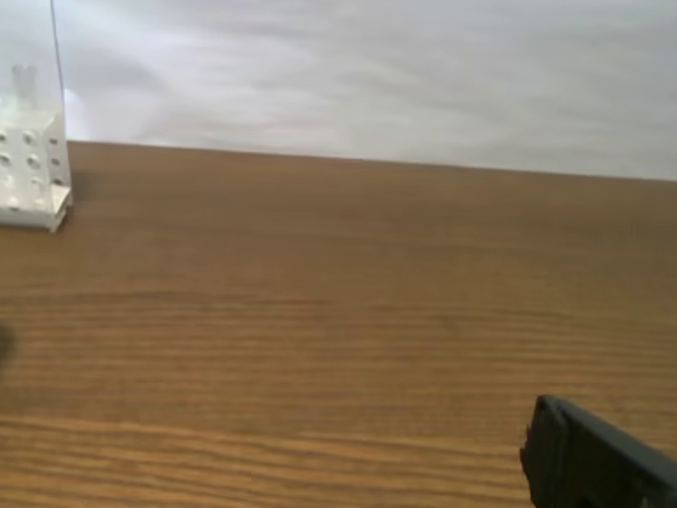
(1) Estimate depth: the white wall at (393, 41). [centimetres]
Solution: approx. 57.1 centimetres
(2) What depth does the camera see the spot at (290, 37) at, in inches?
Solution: approx. 21.9 inches
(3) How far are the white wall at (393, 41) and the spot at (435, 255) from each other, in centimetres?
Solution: approx. 22.7 centimetres
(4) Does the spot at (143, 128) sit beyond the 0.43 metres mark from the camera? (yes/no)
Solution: yes
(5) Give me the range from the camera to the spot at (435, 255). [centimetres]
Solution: approx. 48.8 centimetres
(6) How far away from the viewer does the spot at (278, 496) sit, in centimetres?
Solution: approx. 27.4 centimetres
